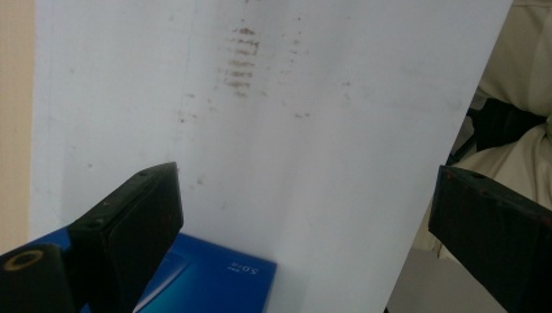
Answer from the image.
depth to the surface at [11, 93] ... 36.4 cm
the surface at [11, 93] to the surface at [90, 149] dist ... 12.6 cm
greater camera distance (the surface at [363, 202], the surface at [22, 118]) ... the surface at [22, 118]
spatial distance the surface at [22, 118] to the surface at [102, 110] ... 11.8 cm
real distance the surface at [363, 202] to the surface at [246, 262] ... 15.3 cm
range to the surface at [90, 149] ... 36.5 cm
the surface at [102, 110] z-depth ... 35.1 cm
